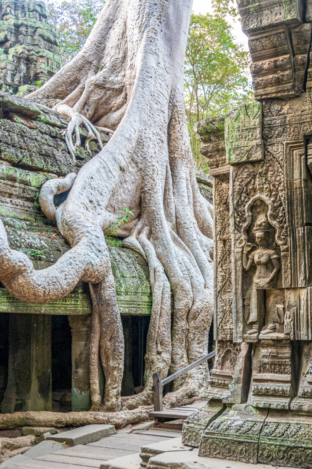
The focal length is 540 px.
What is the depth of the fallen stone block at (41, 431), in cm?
585.9
